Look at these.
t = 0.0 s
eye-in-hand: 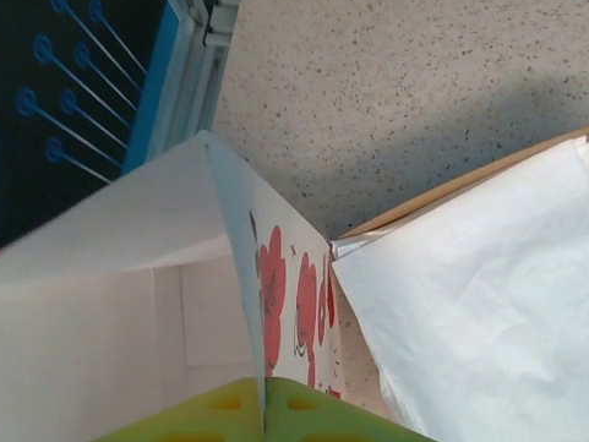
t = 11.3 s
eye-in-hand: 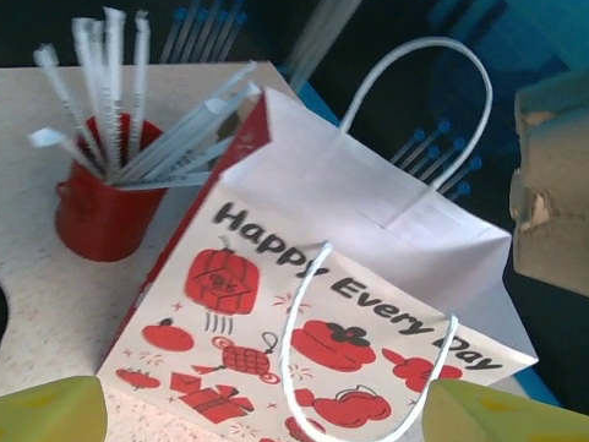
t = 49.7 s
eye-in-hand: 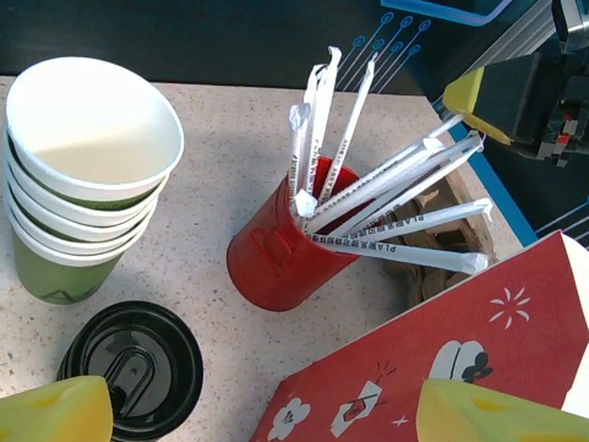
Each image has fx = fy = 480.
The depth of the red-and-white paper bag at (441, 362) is 0.243 m.
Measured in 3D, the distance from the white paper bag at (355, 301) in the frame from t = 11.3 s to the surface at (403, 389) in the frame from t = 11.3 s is 0.096 m.
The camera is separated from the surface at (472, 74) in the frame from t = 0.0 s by 0.402 m.
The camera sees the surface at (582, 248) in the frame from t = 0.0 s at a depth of 0.340 m.
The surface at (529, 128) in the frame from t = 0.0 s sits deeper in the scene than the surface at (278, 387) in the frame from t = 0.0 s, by 0.305 m.
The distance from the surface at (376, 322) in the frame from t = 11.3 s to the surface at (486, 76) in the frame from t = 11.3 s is 0.521 m.
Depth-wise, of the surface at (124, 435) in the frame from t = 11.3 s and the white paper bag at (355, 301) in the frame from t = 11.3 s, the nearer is the white paper bag at (355, 301) in the frame from t = 11.3 s.
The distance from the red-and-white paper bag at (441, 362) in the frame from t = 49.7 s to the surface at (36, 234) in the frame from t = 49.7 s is 0.223 m.
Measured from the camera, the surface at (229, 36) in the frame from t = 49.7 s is 0.517 m away.
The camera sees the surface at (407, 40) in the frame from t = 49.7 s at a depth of 0.659 m.
